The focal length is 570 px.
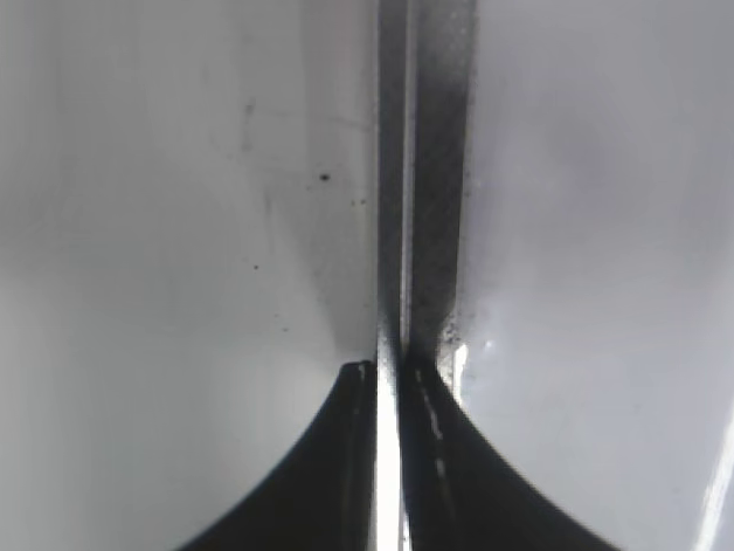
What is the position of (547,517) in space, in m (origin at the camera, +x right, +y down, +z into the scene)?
(0.021, 0.028, 0.069)

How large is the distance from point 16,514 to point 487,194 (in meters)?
0.141

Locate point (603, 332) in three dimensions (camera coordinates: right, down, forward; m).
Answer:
(0.049, 0.012, 0.121)

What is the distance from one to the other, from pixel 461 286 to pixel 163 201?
6.2 cm

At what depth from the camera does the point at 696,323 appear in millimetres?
120

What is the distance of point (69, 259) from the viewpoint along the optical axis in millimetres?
119

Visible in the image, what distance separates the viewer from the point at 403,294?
0.119 m

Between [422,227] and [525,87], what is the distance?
0.104ft

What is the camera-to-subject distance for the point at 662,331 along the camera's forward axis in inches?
4.77

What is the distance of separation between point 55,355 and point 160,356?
2.3cm

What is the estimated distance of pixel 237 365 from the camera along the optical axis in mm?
128

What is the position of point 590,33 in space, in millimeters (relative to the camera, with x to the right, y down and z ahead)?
(38, -41, 97)

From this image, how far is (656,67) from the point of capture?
100 mm

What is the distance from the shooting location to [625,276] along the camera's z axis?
0.116 meters

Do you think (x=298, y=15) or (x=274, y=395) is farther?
(x=274, y=395)

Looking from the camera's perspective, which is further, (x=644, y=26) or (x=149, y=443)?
(x=149, y=443)

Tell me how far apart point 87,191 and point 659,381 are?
0.125m

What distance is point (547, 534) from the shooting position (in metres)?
0.065

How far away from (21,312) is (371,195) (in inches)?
3.14

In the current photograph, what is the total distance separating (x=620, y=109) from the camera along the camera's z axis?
0.337 ft

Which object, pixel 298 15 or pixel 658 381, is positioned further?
pixel 658 381
